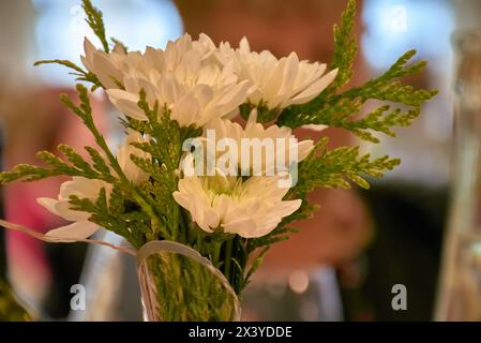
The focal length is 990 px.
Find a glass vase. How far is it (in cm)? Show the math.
Location: (183, 285)
Endpoints: (137, 259), (239, 316)
Apparent size = sqrt((239 - 137)^2 + (316 - 259)^2) = 117 px
True size ≈ 5.3 cm
Depth = focal length * true size / apparent size = 990 * 5.3 / 117 = 44.8 cm
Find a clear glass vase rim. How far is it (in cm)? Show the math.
Location: (192, 255)
Endpoints: (150, 241), (238, 297)
Apparent size = sqrt((238 - 150)^2 + (297 - 241)^2) = 104 px
True size ≈ 4.6 cm
Depth = focal length * true size / apparent size = 990 * 4.6 / 104 = 43.8 cm
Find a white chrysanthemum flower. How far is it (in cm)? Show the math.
Location: (171, 79)
Endpoints: (84, 62), (249, 90)
Apparent size = sqrt((249 - 84)^2 + (90 - 62)^2) = 167 px
True size ≈ 7.3 cm
Depth = focal length * true size / apparent size = 990 * 7.3 / 167 = 43.3 cm
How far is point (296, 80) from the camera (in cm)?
44.5
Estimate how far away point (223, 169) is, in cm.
42.7
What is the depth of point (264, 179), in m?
0.43
